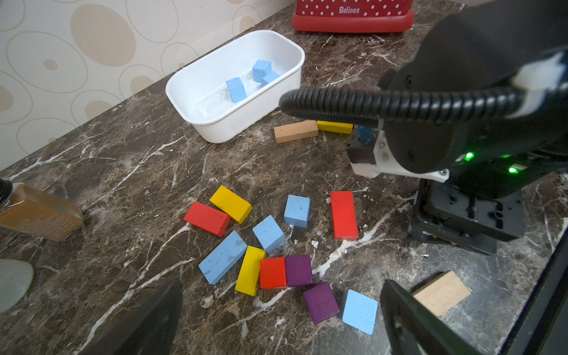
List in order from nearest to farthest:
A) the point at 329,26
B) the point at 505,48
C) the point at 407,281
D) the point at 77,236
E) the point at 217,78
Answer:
the point at 505,48, the point at 407,281, the point at 77,236, the point at 217,78, the point at 329,26

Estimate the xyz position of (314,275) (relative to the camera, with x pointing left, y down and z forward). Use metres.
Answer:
(-0.040, 0.114, 0.246)

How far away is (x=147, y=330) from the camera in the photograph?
70 mm

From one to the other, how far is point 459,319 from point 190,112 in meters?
0.502

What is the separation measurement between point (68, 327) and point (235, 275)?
0.218 meters

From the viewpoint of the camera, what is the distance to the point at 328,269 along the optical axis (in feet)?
0.812

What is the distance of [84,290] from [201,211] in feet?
0.591

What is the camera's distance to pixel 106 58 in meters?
0.438

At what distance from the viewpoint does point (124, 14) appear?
41.8 centimetres

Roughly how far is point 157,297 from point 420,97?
122mm

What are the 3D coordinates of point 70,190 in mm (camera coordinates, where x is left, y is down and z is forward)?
(379, 24, 354)

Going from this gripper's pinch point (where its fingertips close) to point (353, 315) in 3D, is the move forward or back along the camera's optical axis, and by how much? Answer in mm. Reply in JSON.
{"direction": "forward", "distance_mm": 103}

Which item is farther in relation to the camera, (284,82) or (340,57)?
(340,57)

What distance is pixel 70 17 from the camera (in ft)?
1.230

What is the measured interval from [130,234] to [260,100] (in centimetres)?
28.3

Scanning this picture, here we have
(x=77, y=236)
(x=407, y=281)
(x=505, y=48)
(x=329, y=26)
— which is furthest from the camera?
(x=329, y=26)

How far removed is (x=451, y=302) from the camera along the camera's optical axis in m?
0.207

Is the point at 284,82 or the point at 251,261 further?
the point at 284,82

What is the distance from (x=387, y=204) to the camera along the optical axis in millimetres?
278

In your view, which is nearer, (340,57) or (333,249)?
(333,249)

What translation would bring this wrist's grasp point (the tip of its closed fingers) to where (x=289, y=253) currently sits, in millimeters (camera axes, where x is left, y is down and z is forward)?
(-9, 44, 166)

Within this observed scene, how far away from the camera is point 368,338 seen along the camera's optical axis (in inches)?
8.35

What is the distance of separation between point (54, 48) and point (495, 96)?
63.6 cm

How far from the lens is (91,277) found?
0.907 ft

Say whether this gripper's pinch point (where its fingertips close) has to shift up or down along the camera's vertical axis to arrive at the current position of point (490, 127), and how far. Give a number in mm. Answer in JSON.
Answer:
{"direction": "up", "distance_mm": 70}

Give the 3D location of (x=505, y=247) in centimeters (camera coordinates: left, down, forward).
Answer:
(-26.8, 7.9, 23.8)

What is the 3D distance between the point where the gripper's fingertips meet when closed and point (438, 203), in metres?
0.153
